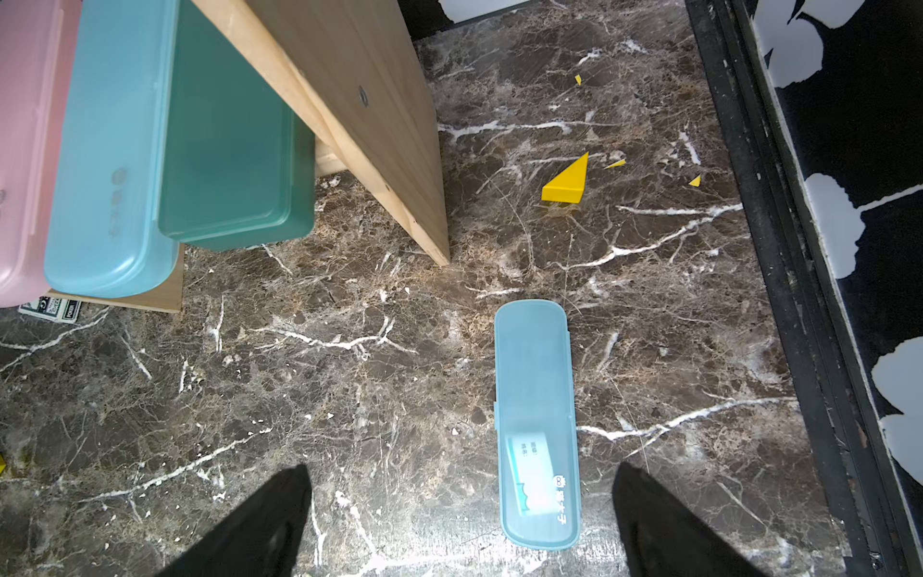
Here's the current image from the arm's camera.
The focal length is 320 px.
Query: The teal case @ (533, 409) width?
Result: About 76 millimeters, judging by the image.
